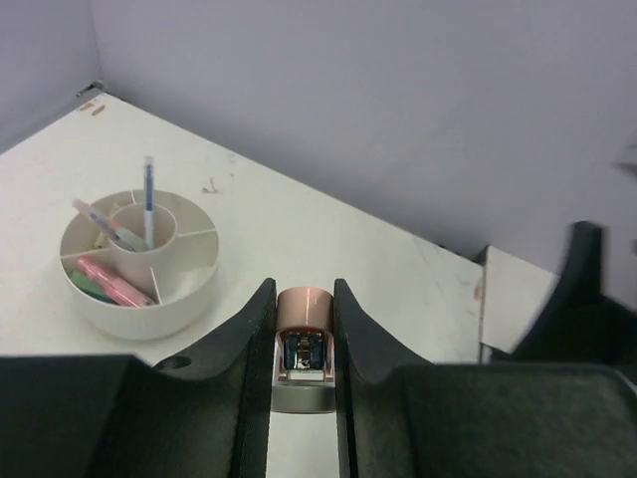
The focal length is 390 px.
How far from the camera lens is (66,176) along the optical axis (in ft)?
1.712

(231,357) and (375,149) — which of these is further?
(375,149)

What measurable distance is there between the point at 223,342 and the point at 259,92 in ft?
1.899

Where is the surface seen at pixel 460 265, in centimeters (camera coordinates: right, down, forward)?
(21.8, 3.8, 62.4)

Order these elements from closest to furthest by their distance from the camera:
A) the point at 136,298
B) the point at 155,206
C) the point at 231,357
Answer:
1. the point at 231,357
2. the point at 136,298
3. the point at 155,206

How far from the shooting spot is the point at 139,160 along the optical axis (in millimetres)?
575

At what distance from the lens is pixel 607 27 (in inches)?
16.31

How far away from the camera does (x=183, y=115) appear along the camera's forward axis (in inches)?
26.68

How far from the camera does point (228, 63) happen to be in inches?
23.06

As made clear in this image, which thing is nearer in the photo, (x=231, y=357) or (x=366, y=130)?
(x=231, y=357)

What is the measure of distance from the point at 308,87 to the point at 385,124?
127 millimetres

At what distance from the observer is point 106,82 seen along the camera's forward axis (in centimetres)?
68.8

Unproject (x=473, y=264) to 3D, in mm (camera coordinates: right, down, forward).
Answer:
(243, 37, 632)

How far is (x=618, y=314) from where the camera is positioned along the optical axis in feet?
0.809

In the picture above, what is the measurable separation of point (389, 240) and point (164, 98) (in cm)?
45.7

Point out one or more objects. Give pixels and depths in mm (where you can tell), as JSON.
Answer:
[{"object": "small tan-capped block", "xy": [305, 311], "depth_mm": 132}, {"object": "tub", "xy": [184, 291]}]

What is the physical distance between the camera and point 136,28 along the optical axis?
59.6 centimetres

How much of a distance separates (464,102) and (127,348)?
19.97 inches
